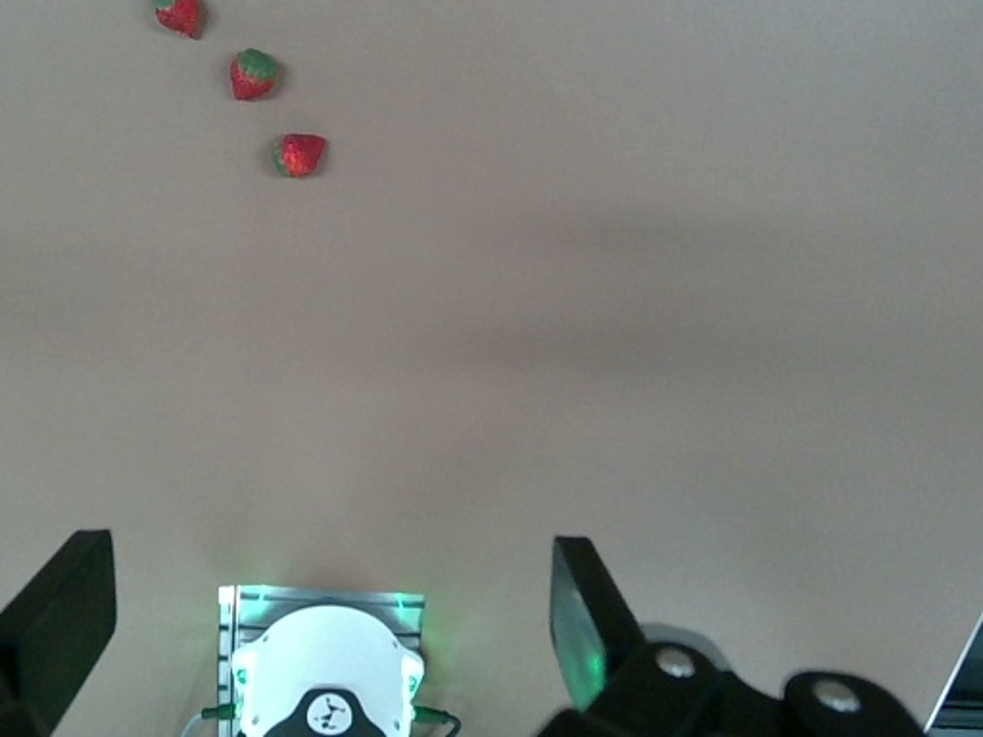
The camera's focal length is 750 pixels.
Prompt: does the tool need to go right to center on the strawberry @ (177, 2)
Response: no

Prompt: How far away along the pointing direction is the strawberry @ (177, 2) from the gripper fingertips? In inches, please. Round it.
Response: Approx. 14 in.

